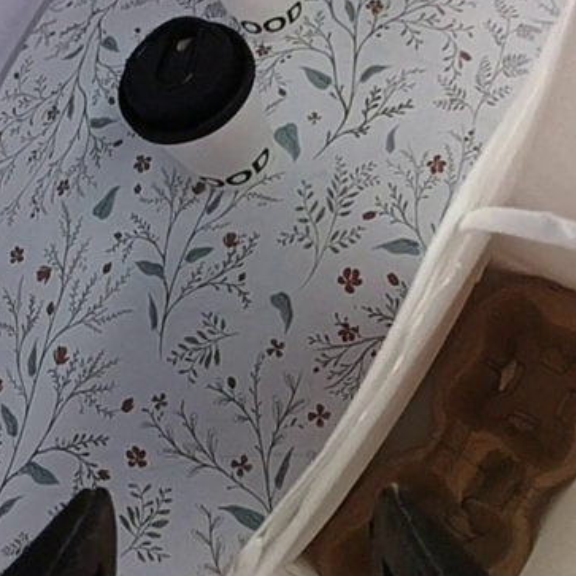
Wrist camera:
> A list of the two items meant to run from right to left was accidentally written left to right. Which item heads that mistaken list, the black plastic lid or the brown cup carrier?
the black plastic lid
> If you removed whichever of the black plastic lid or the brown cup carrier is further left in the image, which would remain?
the brown cup carrier
